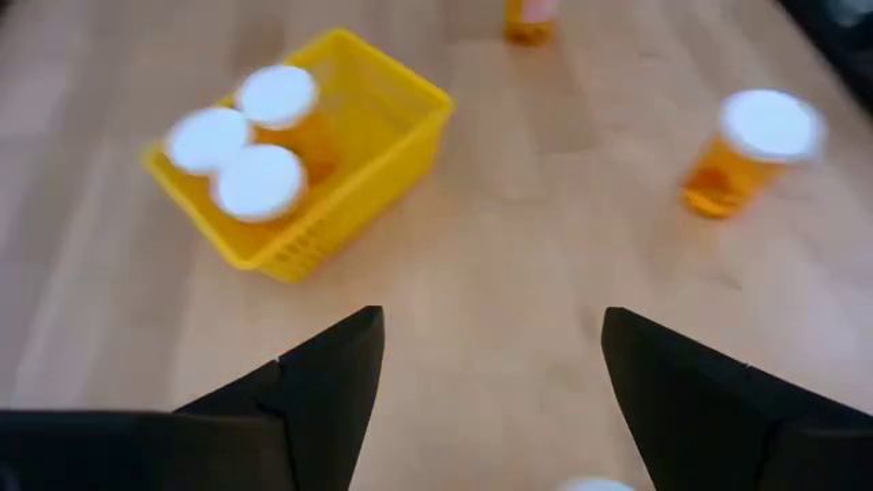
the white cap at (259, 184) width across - 1.7 inches
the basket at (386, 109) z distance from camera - 12.1 inches
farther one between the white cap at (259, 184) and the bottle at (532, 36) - the bottle
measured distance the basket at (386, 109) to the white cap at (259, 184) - 4.9 inches
